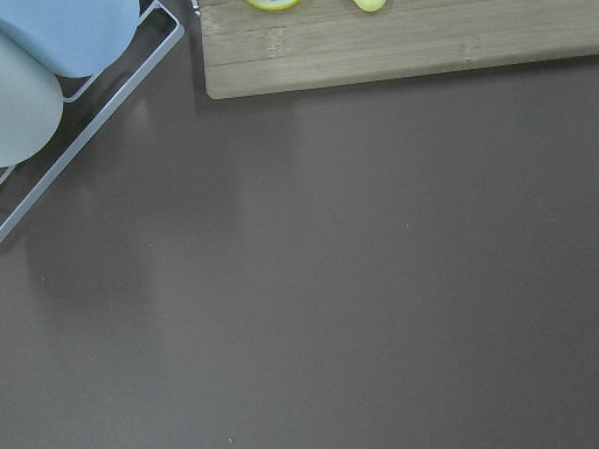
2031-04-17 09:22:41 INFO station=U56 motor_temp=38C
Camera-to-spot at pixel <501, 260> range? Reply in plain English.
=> In this image, the depth of the spot at pixel <501, 260> is roughly 383 millimeters.
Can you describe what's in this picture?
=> A mostly bare dark grey surface has part of a wooden board with yellow-green items along the top, and a grey rack holding light blue and pale rounded items at the upper left.
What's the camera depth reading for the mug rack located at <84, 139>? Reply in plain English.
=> The mug rack located at <84, 139> is at a depth of 409 millimeters.
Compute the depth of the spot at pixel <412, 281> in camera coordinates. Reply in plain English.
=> The camera is separated from the spot at pixel <412, 281> by 388 millimeters.
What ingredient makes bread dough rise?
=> Yeast
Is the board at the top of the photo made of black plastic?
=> No, the board looks like light brown wood.
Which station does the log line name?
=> The station is U56.
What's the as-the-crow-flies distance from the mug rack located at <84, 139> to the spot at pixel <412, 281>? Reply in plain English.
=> The segment joining the mug rack located at <84, 139> and the spot at pixel <412, 281> has a length of 266 millimeters.
